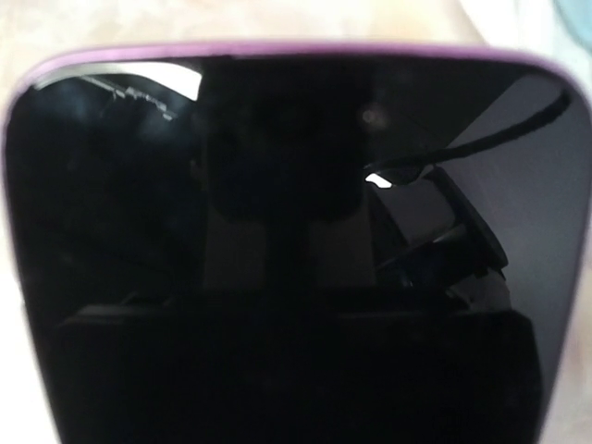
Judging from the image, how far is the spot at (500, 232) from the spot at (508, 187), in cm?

around 1.5 cm

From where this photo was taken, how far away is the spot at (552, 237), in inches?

around 5.8 in

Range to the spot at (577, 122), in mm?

around 148 mm

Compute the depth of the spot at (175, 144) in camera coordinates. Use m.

around 0.148 m

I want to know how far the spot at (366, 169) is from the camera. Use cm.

around 14.8 cm

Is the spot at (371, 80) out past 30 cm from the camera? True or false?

false

